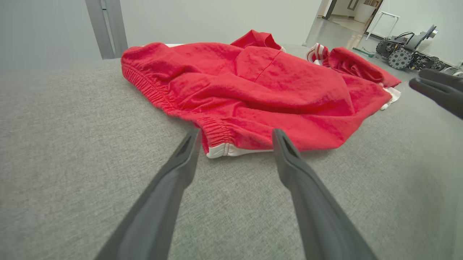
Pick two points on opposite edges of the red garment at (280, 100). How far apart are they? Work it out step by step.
True span ~ 28.2 cm
Endpoints: (149, 100), (388, 100)
Apparent span = 388 - 149 = 239 px
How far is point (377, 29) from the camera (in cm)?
282.7
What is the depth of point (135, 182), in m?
0.131
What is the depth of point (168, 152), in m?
0.156
